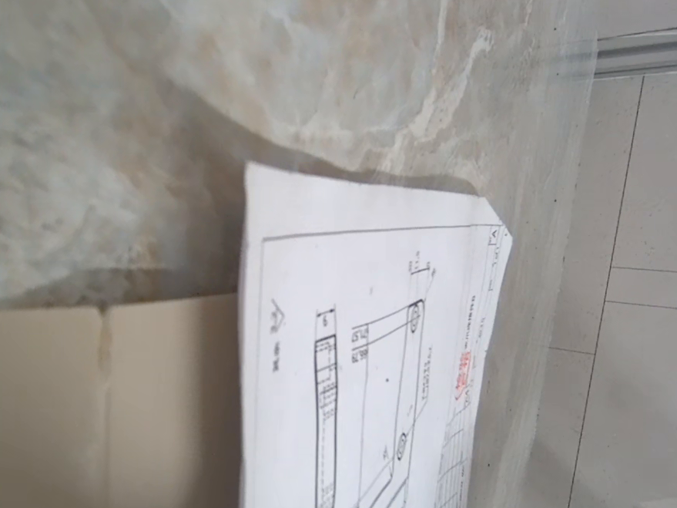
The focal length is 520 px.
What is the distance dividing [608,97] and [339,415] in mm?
672

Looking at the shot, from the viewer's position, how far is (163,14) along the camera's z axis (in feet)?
0.23

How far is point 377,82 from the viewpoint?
5.25 inches

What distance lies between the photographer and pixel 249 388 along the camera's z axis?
8.1 cm

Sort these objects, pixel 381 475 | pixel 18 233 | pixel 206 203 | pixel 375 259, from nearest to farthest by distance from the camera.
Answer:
pixel 18 233, pixel 206 203, pixel 375 259, pixel 381 475

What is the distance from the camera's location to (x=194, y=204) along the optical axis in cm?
7.6

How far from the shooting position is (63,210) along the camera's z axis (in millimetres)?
57

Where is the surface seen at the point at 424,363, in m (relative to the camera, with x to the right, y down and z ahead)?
(0.028, 0.036, 0.181)

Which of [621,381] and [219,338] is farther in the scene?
[621,381]

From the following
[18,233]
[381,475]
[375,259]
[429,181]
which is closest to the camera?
[18,233]

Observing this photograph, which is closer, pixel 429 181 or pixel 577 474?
pixel 429 181

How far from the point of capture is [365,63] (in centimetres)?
12.6

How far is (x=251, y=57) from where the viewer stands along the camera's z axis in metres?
0.09

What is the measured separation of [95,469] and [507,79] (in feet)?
0.80

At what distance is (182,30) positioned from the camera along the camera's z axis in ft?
0.24

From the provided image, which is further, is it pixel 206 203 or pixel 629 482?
pixel 629 482

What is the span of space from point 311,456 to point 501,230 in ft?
0.65

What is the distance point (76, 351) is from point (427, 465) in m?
0.17

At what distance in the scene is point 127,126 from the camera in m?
0.07

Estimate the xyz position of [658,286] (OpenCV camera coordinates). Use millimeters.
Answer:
(352, 41, 650)

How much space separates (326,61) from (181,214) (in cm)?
5.1

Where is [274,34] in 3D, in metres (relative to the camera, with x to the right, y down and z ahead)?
(-0.012, -0.035, 0.094)

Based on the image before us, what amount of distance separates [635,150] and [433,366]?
1.904ft
